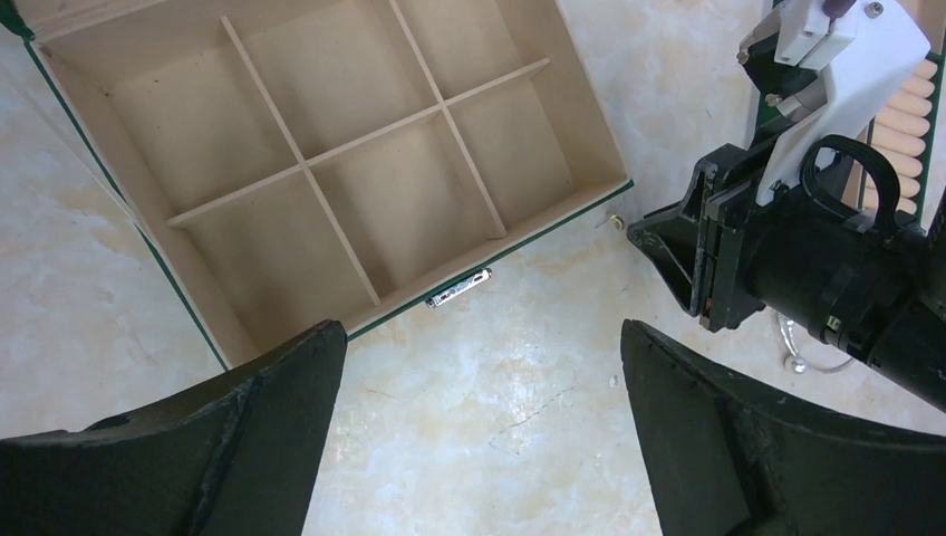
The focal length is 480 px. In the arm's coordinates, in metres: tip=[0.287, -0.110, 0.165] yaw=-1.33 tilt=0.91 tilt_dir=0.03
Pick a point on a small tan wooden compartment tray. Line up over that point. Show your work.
Small tan wooden compartment tray: pixel (349, 195)
Where the gripper would land: (430, 308)
Offset right in the image ≈ -0.040 m
Offset up in the image ≈ 0.062 m
Image right, in the arm's axes = (cos(yaw), sin(yaw)) = (cos(-1.33), sin(-1.33)) = (0.238, -0.971)
Image up, in the arm's axes = (-sin(yaw), cos(yaw)) = (0.971, 0.238)
Move = offset right × image right + offset up × image up = -0.040 × (0.238, -0.971) + 0.062 × (0.971, 0.238) = (0.051, 0.054) m
Target = tip + move = (0.287, -0.110) + (0.051, 0.054) = (0.338, -0.056) m
Distance to move = √(0.051² + 0.054²) = 0.074 m
Lined up before the move (within 0.02 m)? 0.074 ≥ 0.02, so no
